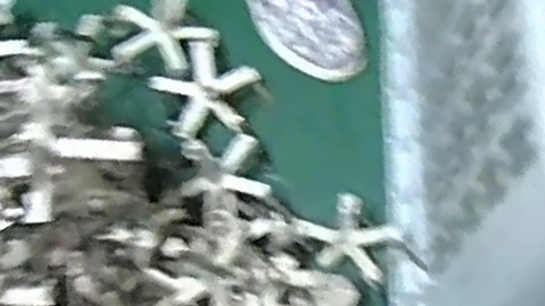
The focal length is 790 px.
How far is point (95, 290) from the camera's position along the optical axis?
68.0 cm

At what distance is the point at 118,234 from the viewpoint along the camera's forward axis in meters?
0.70

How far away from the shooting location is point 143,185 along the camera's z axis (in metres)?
0.78

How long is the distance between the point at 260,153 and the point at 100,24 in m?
0.24

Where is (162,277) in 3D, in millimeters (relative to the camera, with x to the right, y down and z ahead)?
(-102, 115, 755)

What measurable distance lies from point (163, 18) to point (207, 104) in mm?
119

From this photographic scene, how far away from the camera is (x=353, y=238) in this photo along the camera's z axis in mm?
807

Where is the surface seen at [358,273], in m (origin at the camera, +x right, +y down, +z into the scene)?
(0.091, 0.126, 0.837)

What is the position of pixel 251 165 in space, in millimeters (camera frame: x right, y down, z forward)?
(-22, 13, 868)

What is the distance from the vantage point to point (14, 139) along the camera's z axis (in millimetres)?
612

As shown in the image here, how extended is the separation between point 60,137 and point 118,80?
1.122 ft

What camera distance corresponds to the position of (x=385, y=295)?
834mm

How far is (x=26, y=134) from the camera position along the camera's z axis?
61.4cm

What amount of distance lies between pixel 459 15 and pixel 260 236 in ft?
0.97

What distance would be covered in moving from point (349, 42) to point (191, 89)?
189mm

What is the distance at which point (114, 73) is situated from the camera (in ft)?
3.08

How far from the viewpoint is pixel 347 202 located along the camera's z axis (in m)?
0.80
